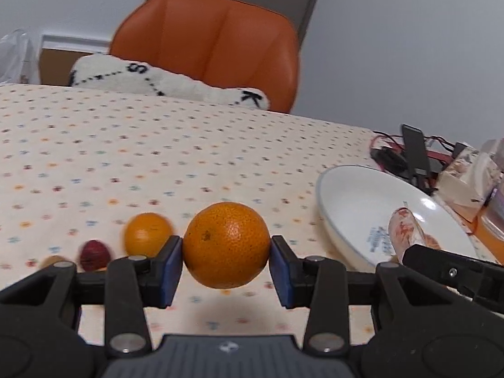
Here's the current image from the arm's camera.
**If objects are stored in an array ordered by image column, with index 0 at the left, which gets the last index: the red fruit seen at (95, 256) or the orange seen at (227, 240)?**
the orange

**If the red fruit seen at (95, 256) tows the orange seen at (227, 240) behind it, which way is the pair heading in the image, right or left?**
left

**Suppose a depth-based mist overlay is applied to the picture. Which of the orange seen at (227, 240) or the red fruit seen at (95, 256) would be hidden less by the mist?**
the orange

